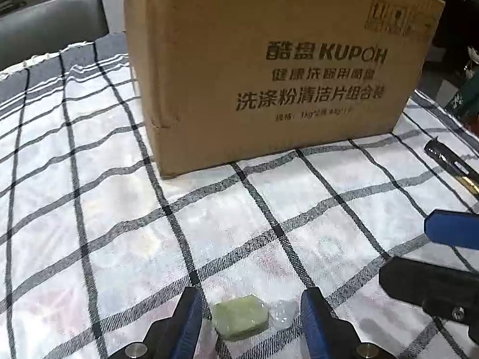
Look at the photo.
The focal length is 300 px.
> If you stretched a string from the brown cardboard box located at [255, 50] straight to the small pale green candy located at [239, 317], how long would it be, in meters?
My estimate is 0.142m.
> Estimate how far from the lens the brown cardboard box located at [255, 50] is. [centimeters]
Its depth is about 14.8cm.
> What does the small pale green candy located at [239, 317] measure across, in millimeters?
Looks like 27mm.
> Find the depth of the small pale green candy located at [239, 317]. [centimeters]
Its depth is about 13.7cm.
